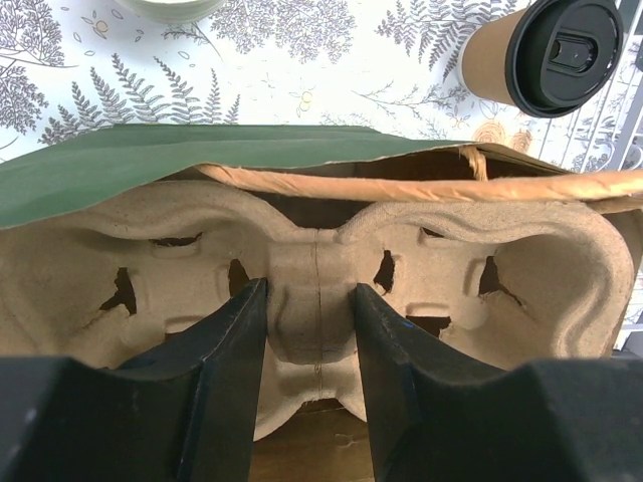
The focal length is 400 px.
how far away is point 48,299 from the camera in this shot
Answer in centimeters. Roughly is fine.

Maybe 14 cm.

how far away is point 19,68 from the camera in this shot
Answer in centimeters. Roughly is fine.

Maybe 28 cm.

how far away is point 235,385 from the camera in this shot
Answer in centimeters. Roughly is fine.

Maybe 9 cm.

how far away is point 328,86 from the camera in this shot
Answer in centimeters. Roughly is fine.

Maybe 34 cm.

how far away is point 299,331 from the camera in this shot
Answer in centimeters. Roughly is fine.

Maybe 14 cm.

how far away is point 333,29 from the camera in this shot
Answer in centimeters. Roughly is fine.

Maybe 33 cm.

